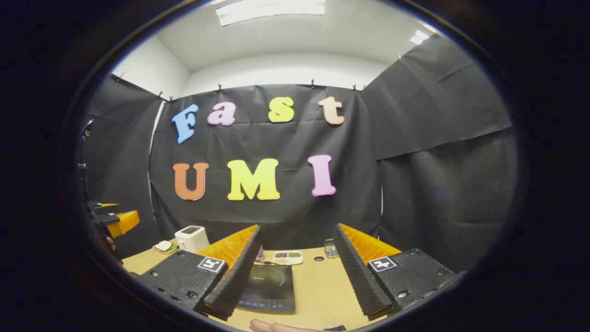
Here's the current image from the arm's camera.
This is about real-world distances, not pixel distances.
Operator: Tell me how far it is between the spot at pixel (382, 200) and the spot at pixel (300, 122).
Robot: 90.9cm
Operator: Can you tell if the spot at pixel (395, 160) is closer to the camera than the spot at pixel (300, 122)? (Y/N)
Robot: Y
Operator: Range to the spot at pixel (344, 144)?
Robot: 101.4cm
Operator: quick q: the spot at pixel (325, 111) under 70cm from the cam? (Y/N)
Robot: N
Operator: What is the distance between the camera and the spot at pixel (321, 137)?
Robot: 105.6cm
